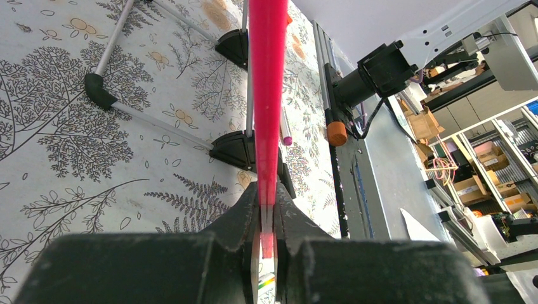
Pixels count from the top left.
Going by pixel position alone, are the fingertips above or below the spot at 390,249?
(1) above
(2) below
1

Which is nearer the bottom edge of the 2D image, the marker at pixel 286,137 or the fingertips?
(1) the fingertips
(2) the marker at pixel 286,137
1

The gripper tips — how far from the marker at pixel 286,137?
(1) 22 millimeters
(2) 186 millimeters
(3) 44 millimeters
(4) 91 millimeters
2

